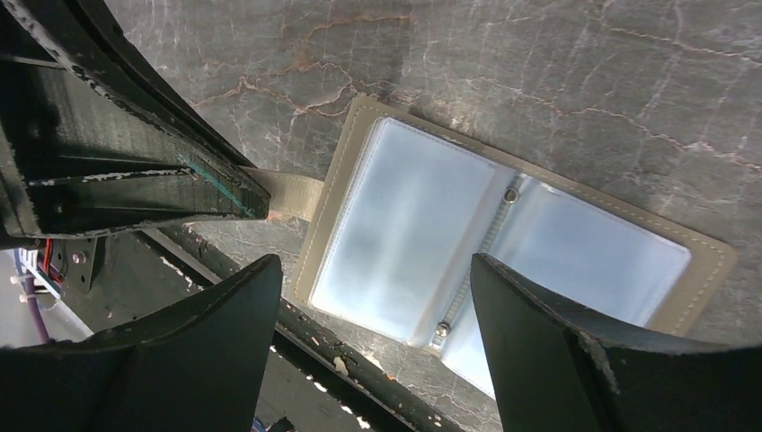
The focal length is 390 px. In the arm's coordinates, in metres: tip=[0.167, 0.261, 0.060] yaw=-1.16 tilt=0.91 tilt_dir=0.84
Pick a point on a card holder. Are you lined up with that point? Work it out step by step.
Card holder: at (432, 198)
Going straight down, the gripper lands at: (408, 250)
Error right in the image ≈ 0.010 m
Error up in the image ≈ 0.023 m
Image right, in the arm's axes = (cos(yaw), sin(yaw)) = (cos(-1.16), sin(-1.16)) = (0.399, -0.917)
Image up, in the arm's axes = (-sin(yaw), cos(yaw)) = (0.917, 0.399)
Move = error right × image right + error up × image up = 0.010 × (0.399, -0.917) + 0.023 × (0.917, 0.399) = (0.025, 0.000) m
Goal = tip + move = (0.167, 0.261) + (0.025, 0.000) = (0.192, 0.261) m
Distance to move = √(0.025² + 0.000²) = 0.025 m
Lined up (within 0.02 m)? 0.025 ≥ 0.02, so no
